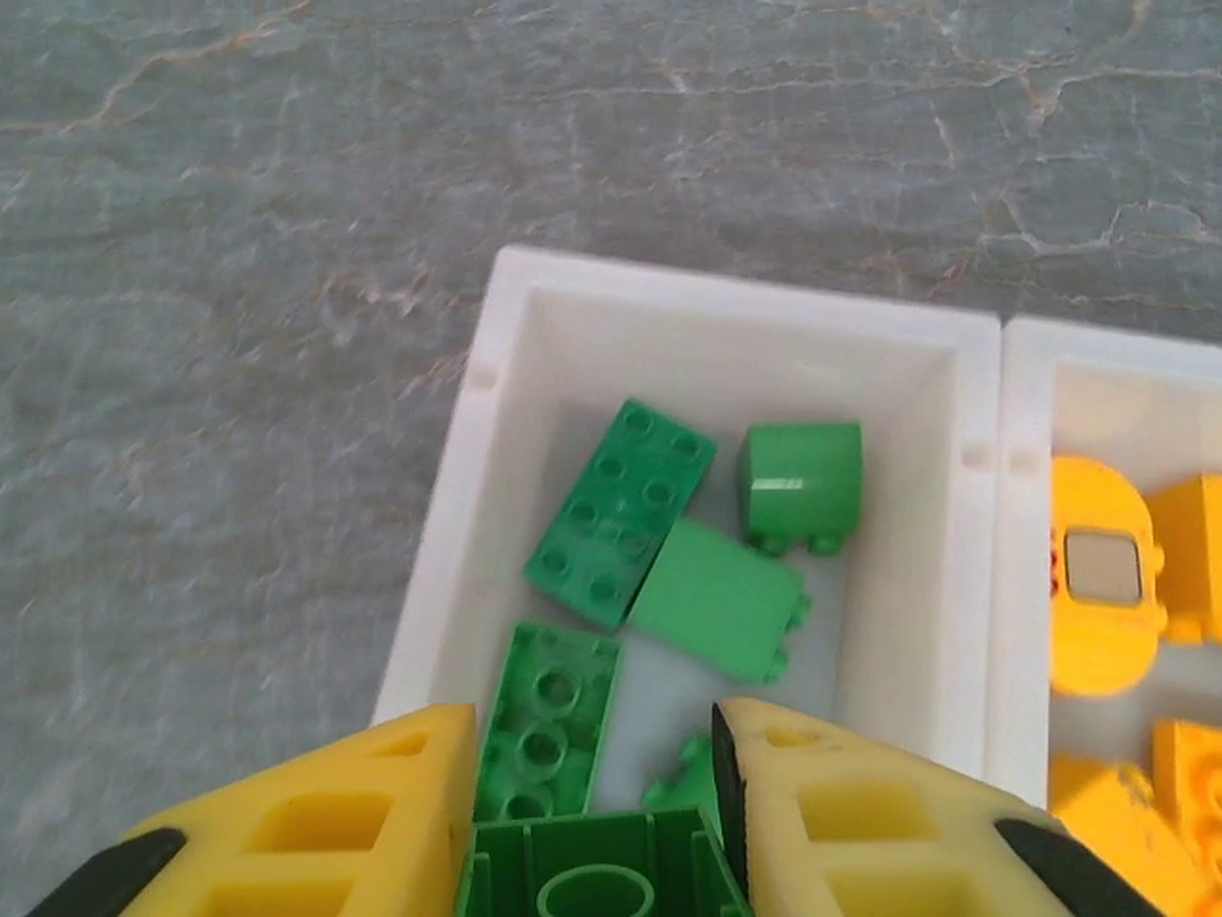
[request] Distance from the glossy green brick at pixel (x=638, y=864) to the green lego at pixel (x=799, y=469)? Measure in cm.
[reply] 14.1cm
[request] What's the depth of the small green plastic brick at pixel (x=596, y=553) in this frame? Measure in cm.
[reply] 21.6cm
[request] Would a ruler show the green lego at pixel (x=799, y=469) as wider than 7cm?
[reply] No
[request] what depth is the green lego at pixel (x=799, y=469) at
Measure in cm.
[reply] 21.2cm
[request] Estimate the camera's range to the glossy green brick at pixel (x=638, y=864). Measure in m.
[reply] 0.089m
